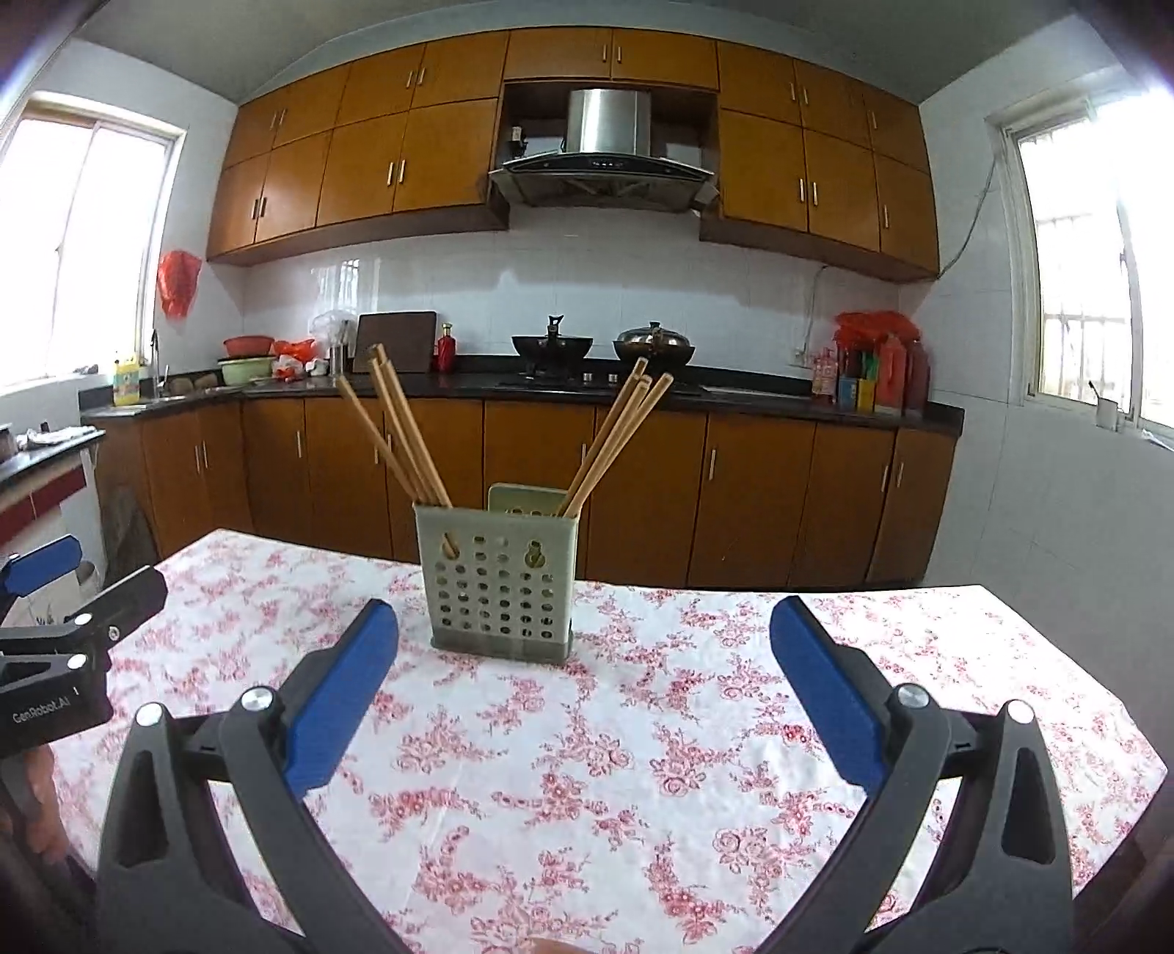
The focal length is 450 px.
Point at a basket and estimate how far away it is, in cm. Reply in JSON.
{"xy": [499, 601], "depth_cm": 35.5}
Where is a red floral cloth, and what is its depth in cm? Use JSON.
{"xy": [650, 796], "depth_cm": 23.5}
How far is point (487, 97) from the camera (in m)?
1.311
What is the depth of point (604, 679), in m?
0.355
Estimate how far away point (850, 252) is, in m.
1.504
